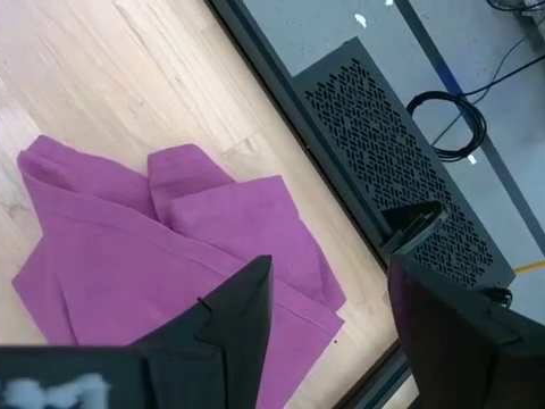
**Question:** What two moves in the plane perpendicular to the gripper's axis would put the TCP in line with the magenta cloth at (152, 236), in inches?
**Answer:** left 4.0, then down 1.7

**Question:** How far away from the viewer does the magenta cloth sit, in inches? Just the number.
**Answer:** 9.2

